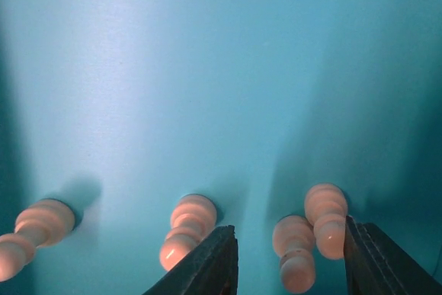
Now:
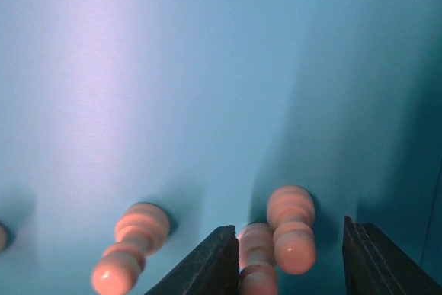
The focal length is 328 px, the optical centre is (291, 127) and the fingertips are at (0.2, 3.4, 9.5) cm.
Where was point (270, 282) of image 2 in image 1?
[308, 265]
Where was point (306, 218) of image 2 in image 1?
[339, 211]
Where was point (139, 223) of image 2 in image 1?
[193, 211]
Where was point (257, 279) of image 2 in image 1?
[297, 262]
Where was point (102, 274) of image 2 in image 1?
[168, 252]
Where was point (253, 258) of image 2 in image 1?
[292, 245]
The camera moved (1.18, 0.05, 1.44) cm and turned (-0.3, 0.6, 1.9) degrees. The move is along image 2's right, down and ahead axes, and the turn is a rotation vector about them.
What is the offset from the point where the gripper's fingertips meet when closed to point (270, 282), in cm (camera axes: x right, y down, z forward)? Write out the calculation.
Match in image 1: (308, 265)
Lens distortion: small
With the camera's turn undone = (308, 265) rotated by (0.3, -0.6, -1.9) degrees = (309, 262)
Disparity in x = 309 - 270 = 39 px
Pixels from centre = 309 - 291 = 18 px
Depth = (focal length * move right - pixels from centre * move ahead) / disparity = (328 * 1.18 - 18 * 1.44) / 39 = (387.04 - 25.92) / 39 = 361.12 / 39 = 9.3 cm
Right of the camera = (x - centre x) * depth / focal length = (270 - 291) * 9.3 / 328 = -0.6 cm
Down from the camera = (y - centre y) * depth / focal length = (282 - 127) * 9.3 / 328 = 4.4 cm
Offset = (right, down, depth) - fingertips = (-0.6, 4.4, 9.3) - (0.2, 3.4, 9.5) = (-0.8, 1.0, -0.2) cm
If I closed now, would that point be between the fingertips? yes
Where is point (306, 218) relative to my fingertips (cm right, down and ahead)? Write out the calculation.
Match in image 1: (339, 211)
Lens distortion: small
With the camera's turn undone = (339, 211) rotated by (0.3, -0.6, -1.9) degrees = (338, 207)
Disparity in x = 338 - 306 = 32 px
Pixels from centre = 338 - 291 = 47 px
Depth = (focal length * move right - pixels from centre * move ahead) / disparity = (328 * 1.18 - 47 * 1.44) / 32 = (387.04 - 67.68) / 32 = 319.36 / 32 = 10.0 cm
Right of the camera = (x - centre x) * depth / focal length = (306 - 291) * 10.0 / 328 = 0.5 cm
Down from the camera = (y - centre y) * depth / focal length = (218 - 127) * 10.0 / 328 = 2.8 cm
Offset = (right, down, depth) - fingertips = (0.5, 2.8, 10.0) - (0.2, 3.4, 9.5) = (0.3, -0.6, 0.5) cm
If I closed now, would that point be between the fingertips? maybe
